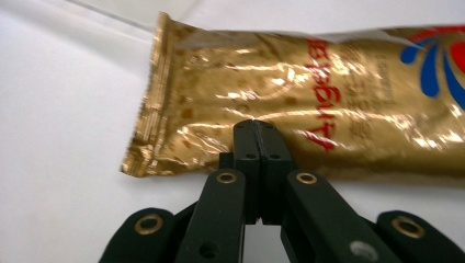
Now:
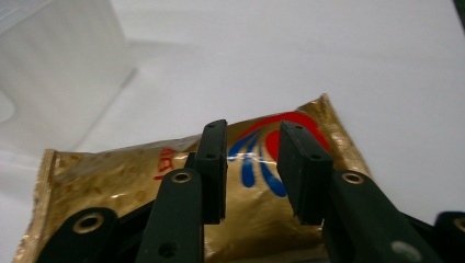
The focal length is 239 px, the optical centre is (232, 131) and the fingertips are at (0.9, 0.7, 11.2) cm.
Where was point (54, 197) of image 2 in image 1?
[176, 66]
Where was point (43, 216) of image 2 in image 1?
[161, 87]
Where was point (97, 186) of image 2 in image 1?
[230, 62]
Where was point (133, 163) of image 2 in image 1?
[273, 46]
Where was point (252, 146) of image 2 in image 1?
[434, 51]
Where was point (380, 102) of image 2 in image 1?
out of view
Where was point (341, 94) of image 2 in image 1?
out of view
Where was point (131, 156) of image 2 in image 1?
[266, 38]
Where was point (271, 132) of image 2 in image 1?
[456, 41]
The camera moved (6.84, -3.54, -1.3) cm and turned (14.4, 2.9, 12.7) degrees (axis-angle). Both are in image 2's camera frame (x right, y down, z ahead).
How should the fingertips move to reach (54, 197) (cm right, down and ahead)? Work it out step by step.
In image 1: (176, 66)
Lens distortion: small
Corrected for the turn = (176, 66) rotated by (-14.4, -2.9, -12.7) degrees = (159, 142)
Disparity in x = 159 - 54 = 105 px
Pixels from centre = 159 - 232 = -73 px
Depth = (focal length * move right - pixels from centre * move ahead) / disparity = (239 * 6.84 - (-73) * (-1.3)) / 105 = (1634.76 - 94.9) / 105 = 1539.86 / 105 = 14.7 cm
Right of the camera ~ -11.1 cm
Down from the camera ~ 4.1 cm
Offset = (right, down, depth) - fingertips = (-11.1, 4.1, 14.7) - (0.9, 0.7, 11.2) = (-12.0, 3.4, 3.5) cm
Between the fingers? no
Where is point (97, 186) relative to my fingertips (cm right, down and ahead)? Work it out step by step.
In image 1: (230, 62)
Lens distortion: small
Corrected for the turn = (230, 62) rotated by (-14.4, -2.9, -12.7) degrees = (210, 127)
Disparity in x = 210 - 97 = 113 px
Pixels from centre = 210 - 232 = -22 px
Depth = (focal length * move right - pixels from centre * move ahead) / disparity = (239 * 6.84 - (-22) * (-1.3)) / 113 = (1634.76 - 28.6) / 113 = 1606.16 / 113 = 14.2 cm
Right of the camera = (x - centre x) * depth / focal length = (97 - 232) * 14.2 / 239 = -8.0 cm
Down from the camera = (y - centre y) * depth / focal length = (186 - 131) * 14.2 / 239 = 3.3 cm
Offset = (right, down, depth) - fingertips = (-8.0, 3.3, 14.2) - (0.9, 0.7, 11.2) = (-8.9, 2.6, 3.0) cm
Between the fingers? no
